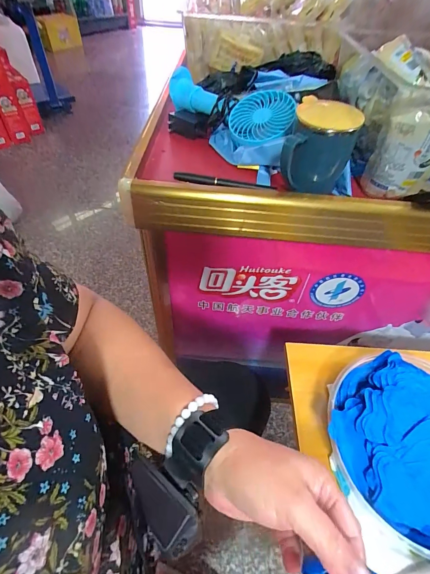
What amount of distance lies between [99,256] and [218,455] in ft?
3.770

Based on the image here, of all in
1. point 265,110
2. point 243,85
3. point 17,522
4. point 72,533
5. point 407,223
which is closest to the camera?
point 17,522

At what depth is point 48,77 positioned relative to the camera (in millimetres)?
1675

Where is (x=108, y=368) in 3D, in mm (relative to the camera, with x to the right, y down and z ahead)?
(-100, 77, 295)

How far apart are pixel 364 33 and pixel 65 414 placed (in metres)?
0.691

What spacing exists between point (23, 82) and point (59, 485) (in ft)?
6.456

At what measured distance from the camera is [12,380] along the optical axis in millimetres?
196

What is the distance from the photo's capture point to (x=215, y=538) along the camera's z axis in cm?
72.8

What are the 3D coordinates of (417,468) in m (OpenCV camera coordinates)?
(0.236, 0.211, 0.365)

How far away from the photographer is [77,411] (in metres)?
0.225

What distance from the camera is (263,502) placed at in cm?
20.6

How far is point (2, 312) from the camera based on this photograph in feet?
0.688

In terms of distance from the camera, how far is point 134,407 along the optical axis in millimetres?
290

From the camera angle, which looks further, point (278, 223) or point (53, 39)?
point (53, 39)

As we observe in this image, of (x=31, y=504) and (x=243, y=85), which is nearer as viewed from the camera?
(x=31, y=504)

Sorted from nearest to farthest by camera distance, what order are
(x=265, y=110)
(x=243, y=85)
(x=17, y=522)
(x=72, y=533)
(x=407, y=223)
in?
(x=17, y=522), (x=72, y=533), (x=407, y=223), (x=265, y=110), (x=243, y=85)

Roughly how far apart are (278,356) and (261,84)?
539 millimetres

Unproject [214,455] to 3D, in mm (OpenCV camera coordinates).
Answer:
(0, 123, 228)

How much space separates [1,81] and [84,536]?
182.5 cm

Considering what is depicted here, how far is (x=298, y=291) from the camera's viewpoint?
0.549m

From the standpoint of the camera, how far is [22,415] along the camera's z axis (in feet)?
0.625

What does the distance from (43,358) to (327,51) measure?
0.637 meters
